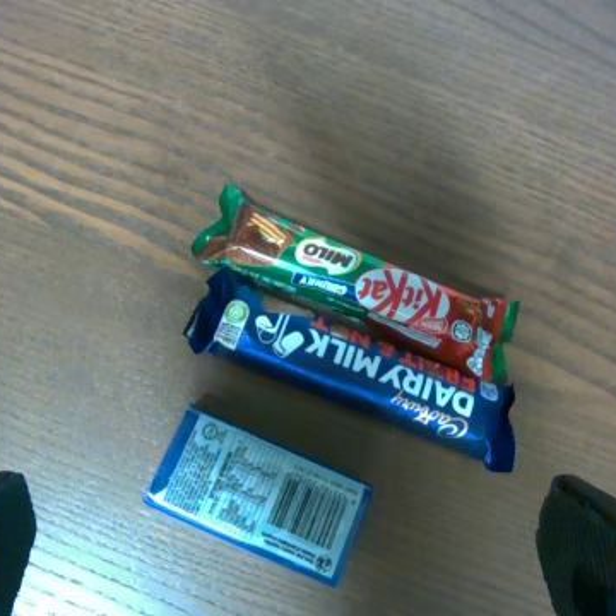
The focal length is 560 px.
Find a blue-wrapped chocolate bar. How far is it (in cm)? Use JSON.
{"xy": [298, 348], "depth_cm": 22.3}
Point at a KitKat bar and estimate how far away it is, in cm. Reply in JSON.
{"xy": [445, 324], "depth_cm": 23.0}
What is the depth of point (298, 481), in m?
0.20
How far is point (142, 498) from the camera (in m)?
0.22
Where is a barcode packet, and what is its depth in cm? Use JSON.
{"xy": [271, 502], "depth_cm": 20.1}
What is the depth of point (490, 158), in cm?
27.9
